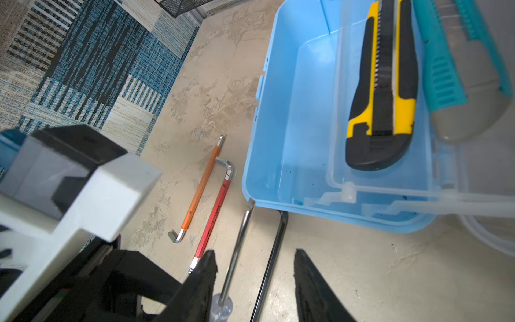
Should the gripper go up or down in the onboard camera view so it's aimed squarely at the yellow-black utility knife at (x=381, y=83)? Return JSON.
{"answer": "up"}
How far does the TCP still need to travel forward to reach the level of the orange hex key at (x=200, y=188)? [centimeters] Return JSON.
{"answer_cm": 21.9}
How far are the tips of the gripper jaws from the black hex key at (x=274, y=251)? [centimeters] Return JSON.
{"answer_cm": 14.3}
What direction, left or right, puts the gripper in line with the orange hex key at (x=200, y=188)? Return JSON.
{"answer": "left"}
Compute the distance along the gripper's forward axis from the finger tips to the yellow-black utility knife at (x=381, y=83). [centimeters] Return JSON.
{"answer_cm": 7.7}
